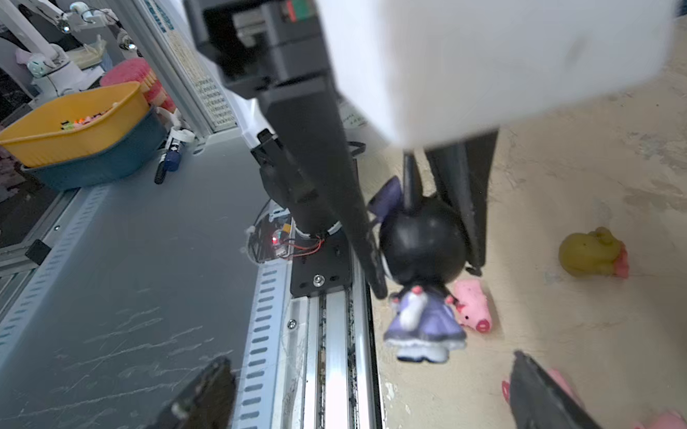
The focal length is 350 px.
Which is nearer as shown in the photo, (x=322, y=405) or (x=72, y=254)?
(x=322, y=405)

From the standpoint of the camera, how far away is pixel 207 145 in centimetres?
68.7

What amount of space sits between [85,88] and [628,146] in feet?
4.287

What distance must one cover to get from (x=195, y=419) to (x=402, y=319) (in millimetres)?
60

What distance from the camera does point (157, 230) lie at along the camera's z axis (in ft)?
1.837

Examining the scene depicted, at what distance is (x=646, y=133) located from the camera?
0.390m

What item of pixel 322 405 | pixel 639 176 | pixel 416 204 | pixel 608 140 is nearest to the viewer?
pixel 416 204

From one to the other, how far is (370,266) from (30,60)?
4.213 feet

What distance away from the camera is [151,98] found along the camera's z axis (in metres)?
0.765

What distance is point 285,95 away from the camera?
0.095 m

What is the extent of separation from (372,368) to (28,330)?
1.520 feet

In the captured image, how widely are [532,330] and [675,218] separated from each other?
18.4 centimetres

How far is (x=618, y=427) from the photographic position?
24.7cm

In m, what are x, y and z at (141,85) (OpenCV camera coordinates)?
(-0.413, -0.252, 0.741)

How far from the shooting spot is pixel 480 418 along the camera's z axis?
27.9cm

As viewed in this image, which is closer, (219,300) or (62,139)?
(219,300)

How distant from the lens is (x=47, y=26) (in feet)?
3.552

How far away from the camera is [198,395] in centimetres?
8.5

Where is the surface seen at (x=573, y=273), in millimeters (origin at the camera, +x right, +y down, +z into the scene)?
(212, 50, 311)

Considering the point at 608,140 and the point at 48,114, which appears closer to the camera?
the point at 608,140

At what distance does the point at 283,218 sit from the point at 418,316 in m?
0.392

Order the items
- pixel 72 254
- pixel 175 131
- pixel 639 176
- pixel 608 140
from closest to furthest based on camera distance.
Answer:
pixel 639 176 → pixel 608 140 → pixel 72 254 → pixel 175 131

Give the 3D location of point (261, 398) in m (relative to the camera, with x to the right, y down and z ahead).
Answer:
(-0.073, 0.157, 0.347)
